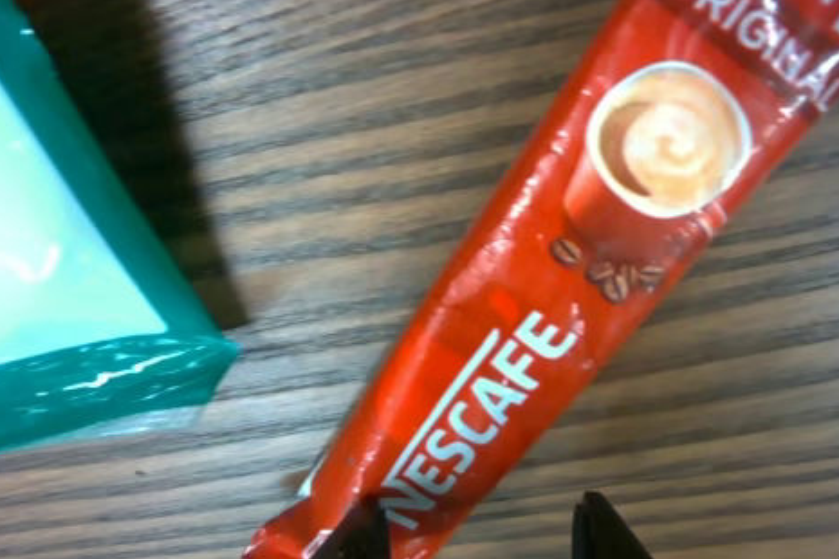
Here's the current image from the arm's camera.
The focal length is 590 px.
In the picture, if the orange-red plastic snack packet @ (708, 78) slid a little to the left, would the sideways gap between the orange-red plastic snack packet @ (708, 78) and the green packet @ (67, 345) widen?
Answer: No
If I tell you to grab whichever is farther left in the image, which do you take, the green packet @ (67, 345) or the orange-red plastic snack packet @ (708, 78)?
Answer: The green packet
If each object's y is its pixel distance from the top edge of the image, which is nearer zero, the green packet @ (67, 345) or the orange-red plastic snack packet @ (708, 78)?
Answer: The orange-red plastic snack packet
